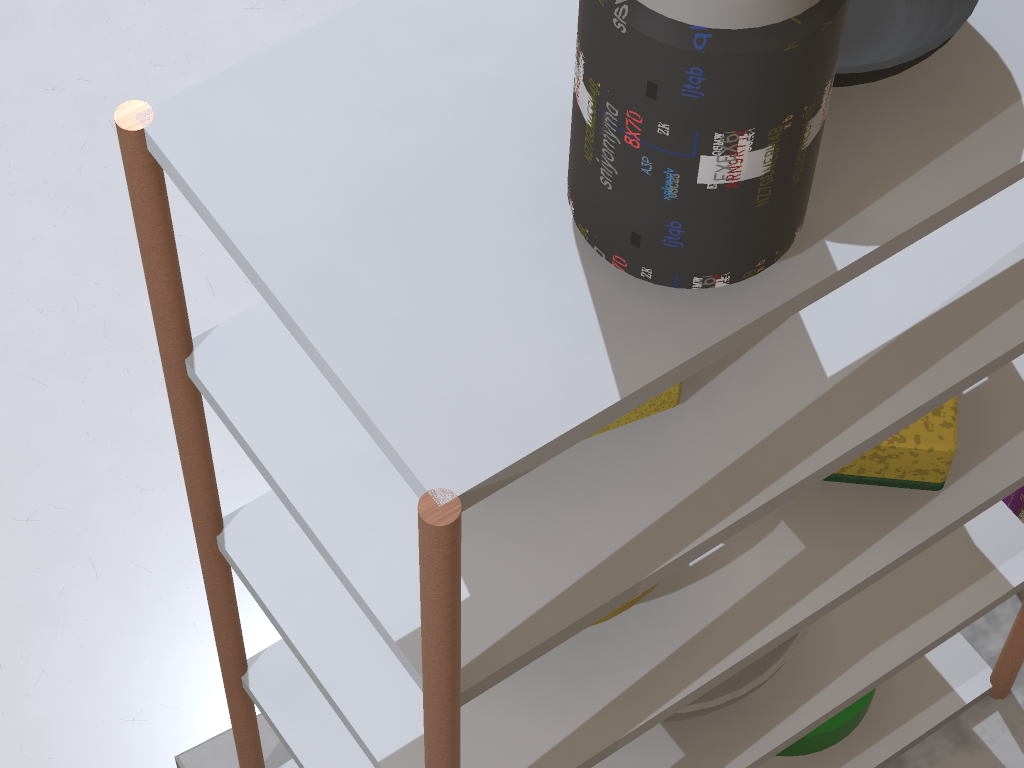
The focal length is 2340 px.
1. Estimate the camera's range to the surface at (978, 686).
127.1 cm.
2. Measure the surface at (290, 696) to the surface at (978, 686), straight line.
39.4 cm.
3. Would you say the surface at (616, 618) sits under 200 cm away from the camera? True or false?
True.
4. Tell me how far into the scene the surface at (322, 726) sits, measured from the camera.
110.1 cm.
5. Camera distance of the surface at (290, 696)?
110.9 cm.
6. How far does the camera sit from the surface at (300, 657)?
97.3 cm.
